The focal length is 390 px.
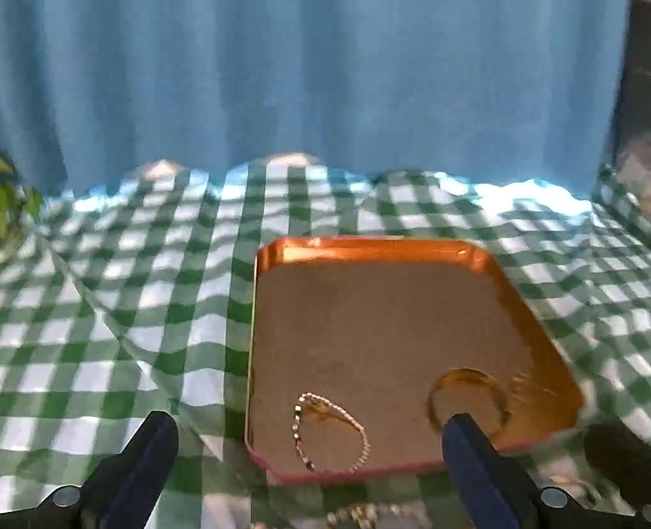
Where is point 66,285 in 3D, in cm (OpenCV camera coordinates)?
(-28.0, 1.5, 35.7)

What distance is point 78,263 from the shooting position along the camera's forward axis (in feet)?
1.283

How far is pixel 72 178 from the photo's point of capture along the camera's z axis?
1.604ft

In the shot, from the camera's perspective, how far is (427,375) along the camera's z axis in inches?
11.33

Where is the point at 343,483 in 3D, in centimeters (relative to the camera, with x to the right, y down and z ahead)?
(1.2, 13.2, 21.0)

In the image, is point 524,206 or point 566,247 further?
point 524,206

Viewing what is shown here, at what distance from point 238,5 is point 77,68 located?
0.231 metres

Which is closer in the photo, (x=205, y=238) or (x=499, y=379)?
(x=499, y=379)

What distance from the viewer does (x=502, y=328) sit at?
0.335 metres

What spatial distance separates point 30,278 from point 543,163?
0.746m

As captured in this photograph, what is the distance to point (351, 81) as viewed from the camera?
0.474 metres

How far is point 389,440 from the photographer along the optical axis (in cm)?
24.0

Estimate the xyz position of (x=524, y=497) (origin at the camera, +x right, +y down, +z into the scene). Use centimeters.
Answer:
(4.4, 4.8, 6.5)

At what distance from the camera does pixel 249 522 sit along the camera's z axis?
0.184m

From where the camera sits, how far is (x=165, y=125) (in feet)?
1.704

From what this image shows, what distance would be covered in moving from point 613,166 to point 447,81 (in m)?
0.410

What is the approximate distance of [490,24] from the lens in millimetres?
421

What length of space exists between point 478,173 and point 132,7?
21.94 inches

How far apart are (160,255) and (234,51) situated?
28.8cm

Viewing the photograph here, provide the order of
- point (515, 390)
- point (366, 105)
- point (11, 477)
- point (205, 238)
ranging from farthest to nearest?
1. point (366, 105)
2. point (205, 238)
3. point (515, 390)
4. point (11, 477)

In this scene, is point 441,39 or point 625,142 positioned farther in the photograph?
point 625,142

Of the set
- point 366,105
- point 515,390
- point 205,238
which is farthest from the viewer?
point 366,105

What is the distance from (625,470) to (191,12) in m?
0.653
